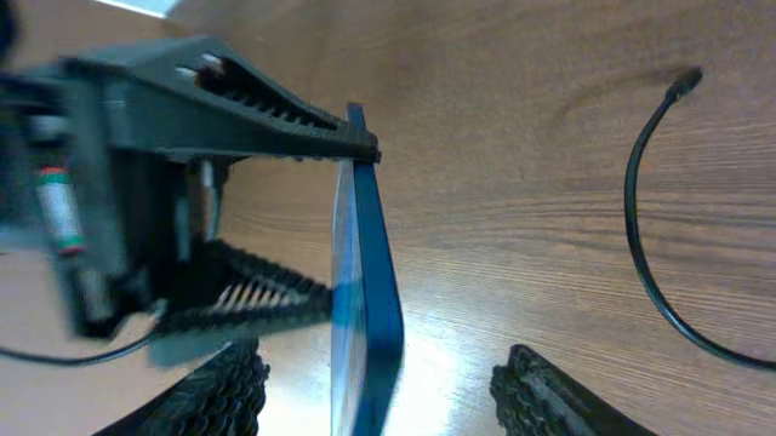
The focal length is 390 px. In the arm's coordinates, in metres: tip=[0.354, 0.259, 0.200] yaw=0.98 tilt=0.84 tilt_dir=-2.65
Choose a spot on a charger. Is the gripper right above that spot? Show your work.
Charger: pixel (633, 230)
Going straight down, the gripper lands at: (383, 360)
Gap right in the image ≈ 0.006 m
Gap up in the image ≈ 0.017 m
Image right, in the arm's axes = (cos(yaw), sin(yaw)) = (cos(0.98), sin(0.98)) = (0.557, 0.830)
Image up, in the arm's axes = (-sin(yaw), cos(yaw)) = (-0.830, 0.557)
Move = gap right * image right + gap up * image up = 0.006 * (0.557, 0.830) + 0.017 * (-0.830, 0.557) = (-0.011, 0.014) m
New position = tip + move = (0.354, 0.259) + (-0.011, 0.014) = (0.343, 0.273) m
Distance to move = sqrt((-0.011)^2 + 0.014^2) = 0.018 m
Lined up (within 0.02 m)? 0.018 < 0.02, so yes
